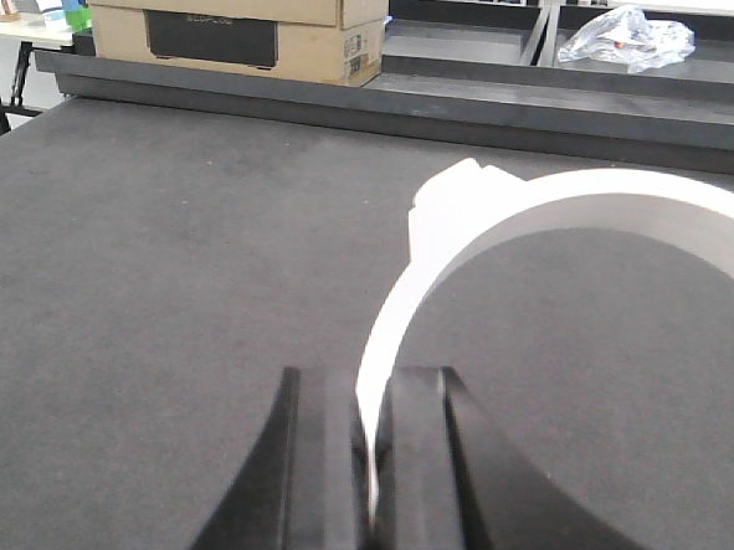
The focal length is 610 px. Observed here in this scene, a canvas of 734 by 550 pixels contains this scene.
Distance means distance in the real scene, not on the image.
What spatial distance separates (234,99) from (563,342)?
764 mm

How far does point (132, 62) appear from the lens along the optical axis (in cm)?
111.9

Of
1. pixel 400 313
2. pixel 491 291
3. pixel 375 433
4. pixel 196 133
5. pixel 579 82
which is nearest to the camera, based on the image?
pixel 375 433

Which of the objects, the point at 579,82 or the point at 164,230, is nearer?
the point at 164,230

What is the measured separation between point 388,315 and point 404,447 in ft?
0.108

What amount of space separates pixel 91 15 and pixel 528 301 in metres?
0.998

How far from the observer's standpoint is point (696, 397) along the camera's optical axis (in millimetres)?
547

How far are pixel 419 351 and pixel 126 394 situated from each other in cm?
26.3

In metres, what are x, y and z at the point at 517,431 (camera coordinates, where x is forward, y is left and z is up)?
(0.510, -0.123, -0.128)

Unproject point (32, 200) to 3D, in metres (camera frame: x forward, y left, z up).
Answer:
(0.800, 0.433, 0.097)

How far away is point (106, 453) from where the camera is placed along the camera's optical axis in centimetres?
47.6

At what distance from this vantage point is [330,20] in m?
1.010

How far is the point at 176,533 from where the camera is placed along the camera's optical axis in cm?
42.8

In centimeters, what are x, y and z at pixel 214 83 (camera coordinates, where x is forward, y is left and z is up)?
(108.5, 27.3, 34.2)

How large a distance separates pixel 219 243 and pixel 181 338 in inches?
6.64

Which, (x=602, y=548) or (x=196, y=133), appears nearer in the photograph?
(x=602, y=548)

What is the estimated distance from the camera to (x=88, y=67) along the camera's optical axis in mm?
1136

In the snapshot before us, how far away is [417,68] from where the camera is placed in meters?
1.264

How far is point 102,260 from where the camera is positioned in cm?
69.4

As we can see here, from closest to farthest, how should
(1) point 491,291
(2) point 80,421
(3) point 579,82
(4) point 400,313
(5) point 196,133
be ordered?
(4) point 400,313, (2) point 80,421, (1) point 491,291, (5) point 196,133, (3) point 579,82

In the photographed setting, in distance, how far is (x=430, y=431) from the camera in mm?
93

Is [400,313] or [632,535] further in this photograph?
[632,535]

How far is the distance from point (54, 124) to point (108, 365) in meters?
0.670
